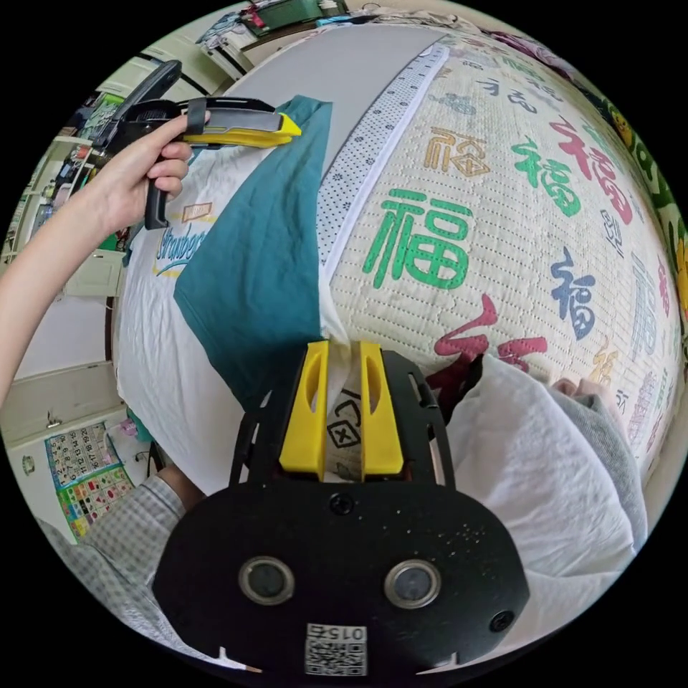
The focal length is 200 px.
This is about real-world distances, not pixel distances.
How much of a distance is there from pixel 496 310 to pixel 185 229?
1.554ft

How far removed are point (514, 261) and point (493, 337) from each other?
90 millimetres

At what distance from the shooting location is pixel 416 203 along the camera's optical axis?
0.610ft

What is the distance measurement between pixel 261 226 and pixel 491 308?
0.28m

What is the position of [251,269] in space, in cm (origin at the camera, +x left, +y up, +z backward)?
(11.2, 9.7, -21.7)

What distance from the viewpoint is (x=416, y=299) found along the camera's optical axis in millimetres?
202

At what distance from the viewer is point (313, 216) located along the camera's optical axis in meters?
0.19

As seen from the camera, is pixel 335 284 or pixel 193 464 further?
pixel 193 464

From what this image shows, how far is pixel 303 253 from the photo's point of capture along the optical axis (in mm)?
200

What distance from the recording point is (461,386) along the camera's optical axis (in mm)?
199

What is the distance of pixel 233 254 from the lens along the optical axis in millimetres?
221

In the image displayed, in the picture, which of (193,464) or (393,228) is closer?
(393,228)

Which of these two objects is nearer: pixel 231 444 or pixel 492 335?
pixel 492 335

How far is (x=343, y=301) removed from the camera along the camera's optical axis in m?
0.22

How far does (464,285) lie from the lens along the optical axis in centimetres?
18.4

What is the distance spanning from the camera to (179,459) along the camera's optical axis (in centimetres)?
32.2

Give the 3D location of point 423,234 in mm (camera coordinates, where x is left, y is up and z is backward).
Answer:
(-87, 126, -189)

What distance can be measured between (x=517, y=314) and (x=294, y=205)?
0.28m

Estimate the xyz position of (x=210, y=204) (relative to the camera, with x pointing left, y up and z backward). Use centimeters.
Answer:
(21.6, 23.3, -23.0)

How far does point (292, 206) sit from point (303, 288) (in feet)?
0.34

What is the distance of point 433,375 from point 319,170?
27.5 centimetres
